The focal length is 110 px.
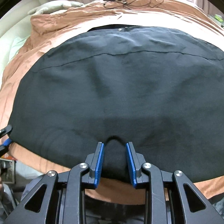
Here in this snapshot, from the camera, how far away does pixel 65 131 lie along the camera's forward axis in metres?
0.138

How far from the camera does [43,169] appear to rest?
0.411ft

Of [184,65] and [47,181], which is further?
[184,65]

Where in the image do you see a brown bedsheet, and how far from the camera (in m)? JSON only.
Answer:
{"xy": [32, 155], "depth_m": 0.139}

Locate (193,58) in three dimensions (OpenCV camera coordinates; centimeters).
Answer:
(15.5, -10.7, 14.0)

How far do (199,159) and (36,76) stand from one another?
0.378 meters

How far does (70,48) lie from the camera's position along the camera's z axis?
0.230 m

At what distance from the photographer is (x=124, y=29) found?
223 mm

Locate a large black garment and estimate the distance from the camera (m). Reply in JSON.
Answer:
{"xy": [127, 89], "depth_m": 0.140}

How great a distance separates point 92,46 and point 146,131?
213mm

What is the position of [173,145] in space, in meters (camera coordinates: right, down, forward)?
(0.070, 0.037, 0.102)

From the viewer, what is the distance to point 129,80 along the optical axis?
14.5 cm

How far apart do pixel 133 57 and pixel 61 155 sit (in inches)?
7.41

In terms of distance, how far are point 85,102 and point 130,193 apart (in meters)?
0.133

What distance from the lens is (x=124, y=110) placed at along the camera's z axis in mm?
130

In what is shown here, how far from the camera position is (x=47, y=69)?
0.222m

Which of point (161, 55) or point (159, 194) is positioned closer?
point (159, 194)

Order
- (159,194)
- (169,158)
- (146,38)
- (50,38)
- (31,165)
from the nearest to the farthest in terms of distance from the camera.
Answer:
(159,194) → (169,158) → (31,165) → (146,38) → (50,38)

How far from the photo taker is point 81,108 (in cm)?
14.6
